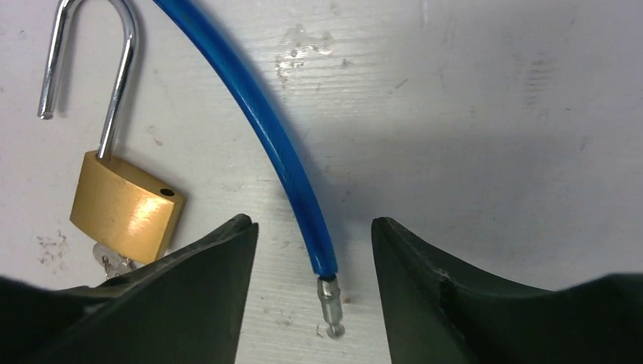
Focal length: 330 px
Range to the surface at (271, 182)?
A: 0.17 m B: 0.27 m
A

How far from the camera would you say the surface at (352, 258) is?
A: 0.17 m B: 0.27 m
A

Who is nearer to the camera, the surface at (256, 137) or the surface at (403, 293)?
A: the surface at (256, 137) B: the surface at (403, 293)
B

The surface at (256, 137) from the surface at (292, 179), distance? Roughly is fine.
0.03 m

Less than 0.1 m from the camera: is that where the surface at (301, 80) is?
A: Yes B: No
B

